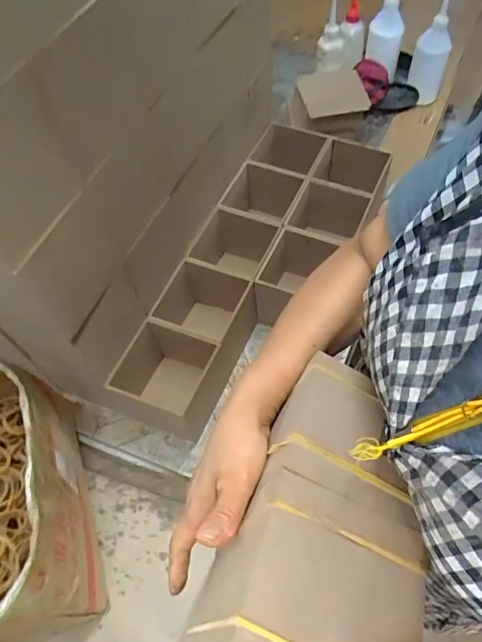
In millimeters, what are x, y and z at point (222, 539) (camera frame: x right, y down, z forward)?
(-12, 139, 273)

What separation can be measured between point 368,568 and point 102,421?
49.9 cm

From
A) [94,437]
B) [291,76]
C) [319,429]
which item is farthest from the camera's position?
[291,76]

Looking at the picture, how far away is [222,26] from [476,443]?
23.15 inches

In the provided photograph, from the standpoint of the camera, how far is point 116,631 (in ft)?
1.69

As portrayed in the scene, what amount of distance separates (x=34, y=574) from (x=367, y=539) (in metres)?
0.30

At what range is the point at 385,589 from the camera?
0.25 meters

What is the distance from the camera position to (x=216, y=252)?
2.645 feet

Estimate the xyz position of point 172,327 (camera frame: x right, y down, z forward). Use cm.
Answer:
(-9.1, 1.2, 61.9)

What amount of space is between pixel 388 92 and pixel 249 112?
0.41 meters

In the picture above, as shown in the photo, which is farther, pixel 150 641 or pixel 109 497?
pixel 109 497

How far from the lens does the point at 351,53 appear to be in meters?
1.07

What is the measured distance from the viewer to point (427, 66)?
1.01m

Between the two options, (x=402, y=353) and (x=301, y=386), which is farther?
(x=301, y=386)

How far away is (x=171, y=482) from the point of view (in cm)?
60.8

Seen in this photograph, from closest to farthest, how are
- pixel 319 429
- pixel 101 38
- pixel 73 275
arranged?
pixel 319 429, pixel 101 38, pixel 73 275

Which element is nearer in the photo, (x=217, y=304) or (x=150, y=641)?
(x=150, y=641)

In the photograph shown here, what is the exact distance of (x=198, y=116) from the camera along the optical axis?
726 millimetres

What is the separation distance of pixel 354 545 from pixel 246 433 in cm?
11.7

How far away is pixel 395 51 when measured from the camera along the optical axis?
1019 mm

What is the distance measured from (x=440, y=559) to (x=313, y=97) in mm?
1002

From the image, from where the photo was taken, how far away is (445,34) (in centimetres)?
96.8

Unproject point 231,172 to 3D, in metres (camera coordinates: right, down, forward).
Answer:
(-0.014, -0.271, 0.884)
